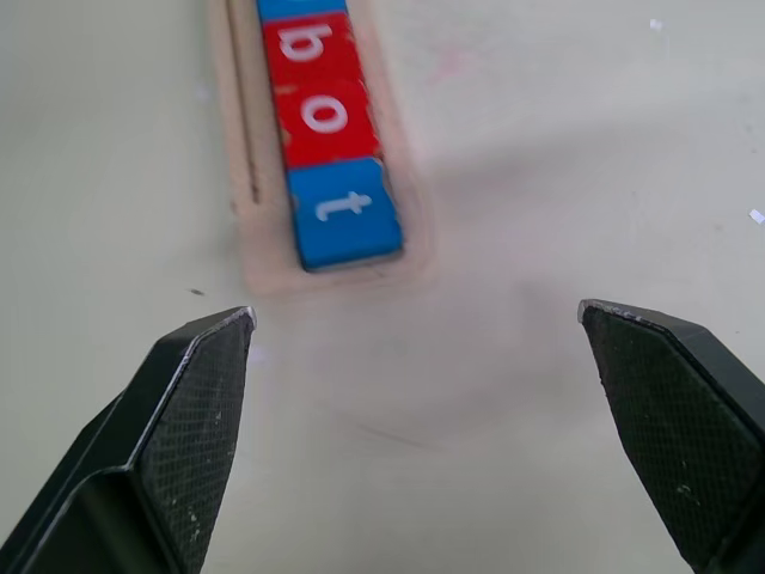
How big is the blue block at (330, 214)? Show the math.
Actual size ≈ 3.1 cm
Opposite edges: (294, 222), (391, 202)
Size in the image = √((391 − 294)² + (222 − 202)²) = 99 px
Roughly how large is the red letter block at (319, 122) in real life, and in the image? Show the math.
Actual size ≈ 3.0 cm
Opposite edges: (281, 128), (370, 115)
Size in the image = √((370 − 281)² + (128 − 115)²) = 90 px
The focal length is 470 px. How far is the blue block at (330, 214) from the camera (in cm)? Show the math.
Distance = focal length × actual size ÷ size in the image = 470 × 3.1 ÷ 99 = 14.7 cm
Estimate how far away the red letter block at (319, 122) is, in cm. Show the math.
Distance = focal length × actual size ÷ size in the image = 470 × 3.0 ÷ 90 = 15.7 cm
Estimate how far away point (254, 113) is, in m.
0.160
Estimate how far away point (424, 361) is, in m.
0.135
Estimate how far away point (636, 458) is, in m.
0.082
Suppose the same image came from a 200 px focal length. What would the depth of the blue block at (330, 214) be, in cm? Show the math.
Distance = focal length × actual size ÷ size in the image = 200 × 3.1 ÷ 99 = 6.3 cm
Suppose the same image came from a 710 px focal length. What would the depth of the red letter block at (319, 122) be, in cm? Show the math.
Distance = focal length × actual size ÷ size in the image = 710 × 3.0 ÷ 90 = 23.7 cm
